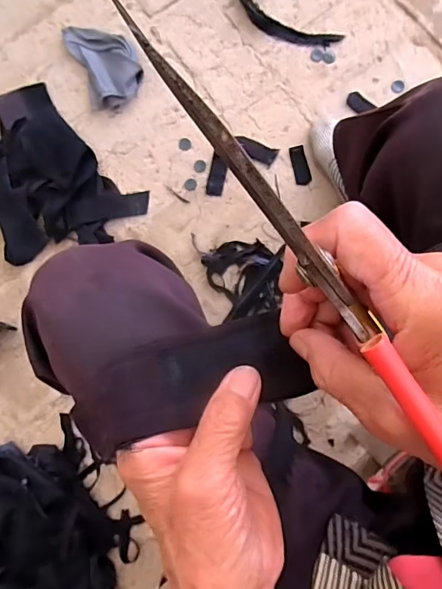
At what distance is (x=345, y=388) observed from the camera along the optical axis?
182 mm

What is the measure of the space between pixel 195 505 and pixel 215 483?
12 mm

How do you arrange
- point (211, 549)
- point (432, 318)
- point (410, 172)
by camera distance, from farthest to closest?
point (410, 172) > point (211, 549) > point (432, 318)

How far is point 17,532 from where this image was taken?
0.705 meters

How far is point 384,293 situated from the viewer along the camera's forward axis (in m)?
0.158

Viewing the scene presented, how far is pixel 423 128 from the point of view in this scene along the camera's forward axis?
0.300m

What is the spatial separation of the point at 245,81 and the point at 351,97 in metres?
0.185

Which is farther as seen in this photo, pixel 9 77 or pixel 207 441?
pixel 9 77

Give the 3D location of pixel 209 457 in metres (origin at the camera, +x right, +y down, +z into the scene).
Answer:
(-0.005, 0.071, 0.195)

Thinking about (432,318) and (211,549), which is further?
(211,549)

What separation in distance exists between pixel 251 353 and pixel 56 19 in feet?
2.919

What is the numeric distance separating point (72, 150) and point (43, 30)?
0.871 feet

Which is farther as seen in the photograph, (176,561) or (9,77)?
(9,77)

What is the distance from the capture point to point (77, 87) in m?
0.828

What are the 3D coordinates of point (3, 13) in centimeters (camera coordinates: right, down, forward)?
(-42.2, -54.7, 86.9)

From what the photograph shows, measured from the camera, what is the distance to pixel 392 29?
0.774 m

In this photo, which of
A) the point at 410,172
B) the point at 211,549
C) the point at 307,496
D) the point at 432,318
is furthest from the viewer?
the point at 307,496

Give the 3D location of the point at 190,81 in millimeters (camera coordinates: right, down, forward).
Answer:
(-54, -375, 785)

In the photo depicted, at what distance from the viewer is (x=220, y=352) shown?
0.727 ft

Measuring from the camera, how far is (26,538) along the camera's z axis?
27.73 inches

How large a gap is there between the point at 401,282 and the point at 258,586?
0.152 m

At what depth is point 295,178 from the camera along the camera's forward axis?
2.503ft

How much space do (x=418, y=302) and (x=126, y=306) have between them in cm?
19.4
